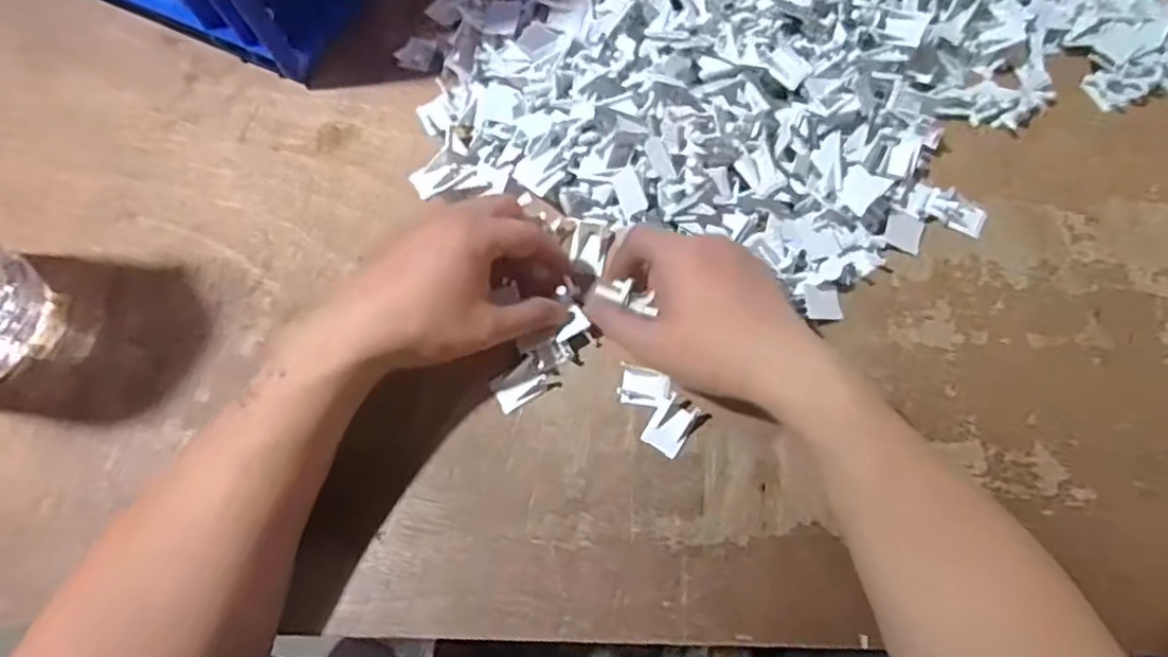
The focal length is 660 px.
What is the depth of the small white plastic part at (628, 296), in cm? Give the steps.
Endpoints: (596, 280), (658, 310)
Real size ~ 4.4 cm
Size in the image = sqrt((658 - 596)**2 + (310 - 280)**2) = 69 px
Depth = focal length * real size / size in the image = 660 * 4.4 / 69 = 42.1 cm
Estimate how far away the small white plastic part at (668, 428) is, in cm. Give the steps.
Endpoints: (689, 400), (655, 449)
Real size ~ 3.7 cm
Size in the image = sqrt((689 - 655)**2 + (449 - 400)**2) = 60 px
Depth = focal length * real size / size in the image = 660 * 3.7 / 60 = 40.7 cm
